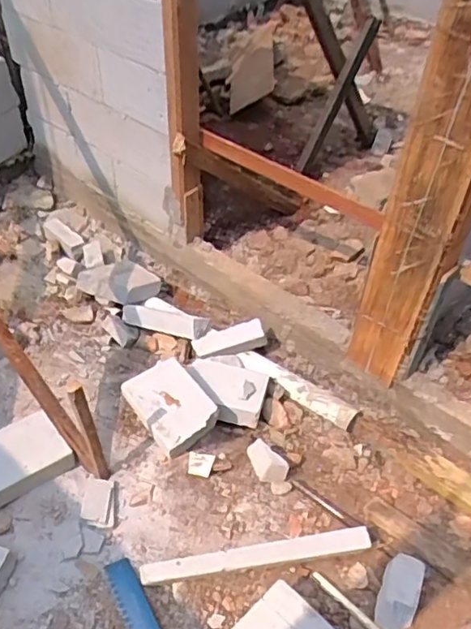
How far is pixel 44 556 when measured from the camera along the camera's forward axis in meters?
1.452

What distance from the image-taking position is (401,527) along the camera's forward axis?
1.593m

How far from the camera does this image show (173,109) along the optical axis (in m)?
2.009

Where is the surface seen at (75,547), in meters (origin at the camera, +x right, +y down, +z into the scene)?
(-0.420, 0.613, 1.475)

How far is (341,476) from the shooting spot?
1777 millimetres

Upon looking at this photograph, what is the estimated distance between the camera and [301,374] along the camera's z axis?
85.11 inches

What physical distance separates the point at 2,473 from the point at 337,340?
3.742 ft

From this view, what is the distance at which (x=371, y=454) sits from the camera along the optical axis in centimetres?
183.1

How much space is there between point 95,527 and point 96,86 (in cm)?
157.9

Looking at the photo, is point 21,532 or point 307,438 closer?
point 21,532

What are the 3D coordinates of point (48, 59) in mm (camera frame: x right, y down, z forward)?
(-709, -940, 2336)

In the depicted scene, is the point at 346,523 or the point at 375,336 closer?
the point at 346,523

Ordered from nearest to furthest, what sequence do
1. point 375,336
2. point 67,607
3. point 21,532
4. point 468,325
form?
point 67,607
point 21,532
point 375,336
point 468,325

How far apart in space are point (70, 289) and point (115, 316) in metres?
0.233

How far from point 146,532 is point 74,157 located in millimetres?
1689

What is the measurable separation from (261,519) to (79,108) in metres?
1.723

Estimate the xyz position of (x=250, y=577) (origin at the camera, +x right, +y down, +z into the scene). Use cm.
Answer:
(4.2, 67.4, 146.5)

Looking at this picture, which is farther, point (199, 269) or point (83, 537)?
point (199, 269)

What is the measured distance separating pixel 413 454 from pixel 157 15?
1.475 metres

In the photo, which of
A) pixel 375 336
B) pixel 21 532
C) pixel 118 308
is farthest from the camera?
pixel 118 308

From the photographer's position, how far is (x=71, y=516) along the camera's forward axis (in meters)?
1.538

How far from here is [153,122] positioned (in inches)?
83.86

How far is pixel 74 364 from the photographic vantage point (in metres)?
2.030
